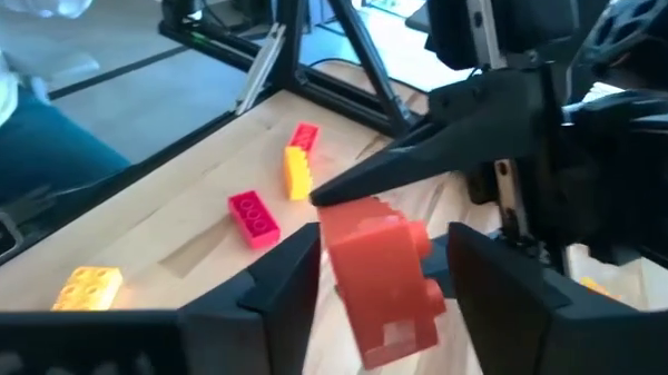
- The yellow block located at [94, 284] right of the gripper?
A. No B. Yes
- A. No
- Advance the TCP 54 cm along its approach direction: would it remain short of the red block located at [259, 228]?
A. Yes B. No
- B. No
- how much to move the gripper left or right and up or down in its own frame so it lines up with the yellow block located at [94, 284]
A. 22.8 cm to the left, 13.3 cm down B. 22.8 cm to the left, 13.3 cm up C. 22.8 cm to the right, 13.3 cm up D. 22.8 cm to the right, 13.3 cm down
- A. 22.8 cm to the left, 13.3 cm down
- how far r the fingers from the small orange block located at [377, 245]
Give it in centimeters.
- 1.3 cm
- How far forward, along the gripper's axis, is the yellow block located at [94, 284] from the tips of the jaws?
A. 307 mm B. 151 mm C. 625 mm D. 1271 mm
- B. 151 mm
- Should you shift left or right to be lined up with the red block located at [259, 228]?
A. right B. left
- B. left
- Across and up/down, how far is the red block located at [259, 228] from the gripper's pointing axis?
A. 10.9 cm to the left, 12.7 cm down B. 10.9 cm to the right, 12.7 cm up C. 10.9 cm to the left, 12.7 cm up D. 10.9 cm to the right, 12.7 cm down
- A. 10.9 cm to the left, 12.7 cm down
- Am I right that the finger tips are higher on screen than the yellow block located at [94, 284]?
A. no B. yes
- B. yes
